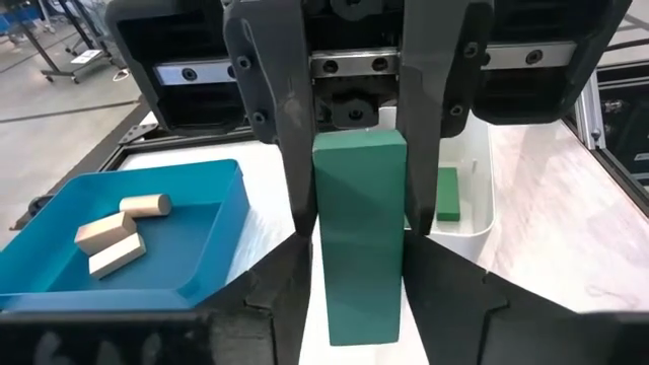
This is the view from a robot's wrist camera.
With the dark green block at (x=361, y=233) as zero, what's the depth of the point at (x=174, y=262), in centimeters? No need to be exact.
30 cm

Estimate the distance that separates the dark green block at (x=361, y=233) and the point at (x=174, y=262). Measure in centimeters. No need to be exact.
36 cm

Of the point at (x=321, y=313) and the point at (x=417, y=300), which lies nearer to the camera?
the point at (x=417, y=300)

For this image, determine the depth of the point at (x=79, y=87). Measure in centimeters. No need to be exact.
349 cm

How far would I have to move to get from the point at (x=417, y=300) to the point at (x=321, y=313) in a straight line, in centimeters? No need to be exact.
25 cm

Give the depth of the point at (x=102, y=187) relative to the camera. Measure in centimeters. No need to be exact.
46 cm

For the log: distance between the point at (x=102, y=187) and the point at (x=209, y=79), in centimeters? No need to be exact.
42 cm

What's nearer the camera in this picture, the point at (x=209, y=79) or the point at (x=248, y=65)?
the point at (x=248, y=65)

